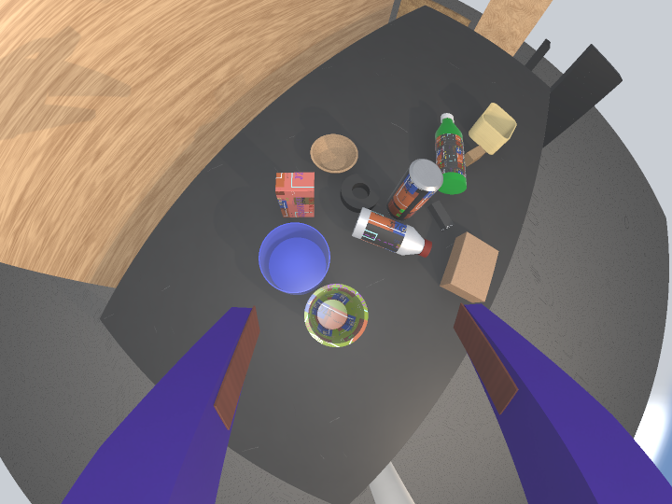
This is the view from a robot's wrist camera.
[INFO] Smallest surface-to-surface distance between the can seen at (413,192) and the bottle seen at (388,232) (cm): 1.3cm
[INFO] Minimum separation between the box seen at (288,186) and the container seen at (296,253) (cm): 3.4cm
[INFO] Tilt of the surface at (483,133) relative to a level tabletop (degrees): 90°
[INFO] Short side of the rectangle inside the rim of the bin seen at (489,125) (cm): 7.7cm
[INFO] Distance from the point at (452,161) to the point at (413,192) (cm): 16.0cm
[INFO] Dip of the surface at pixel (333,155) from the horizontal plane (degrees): 0°
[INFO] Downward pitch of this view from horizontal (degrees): 77°
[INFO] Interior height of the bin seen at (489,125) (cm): 6.7cm
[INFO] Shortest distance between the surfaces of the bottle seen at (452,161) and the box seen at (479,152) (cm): 1.2cm
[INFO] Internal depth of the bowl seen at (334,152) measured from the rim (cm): 2.0cm
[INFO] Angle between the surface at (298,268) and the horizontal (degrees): 0°
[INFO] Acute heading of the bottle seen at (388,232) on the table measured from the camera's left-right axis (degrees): 20°
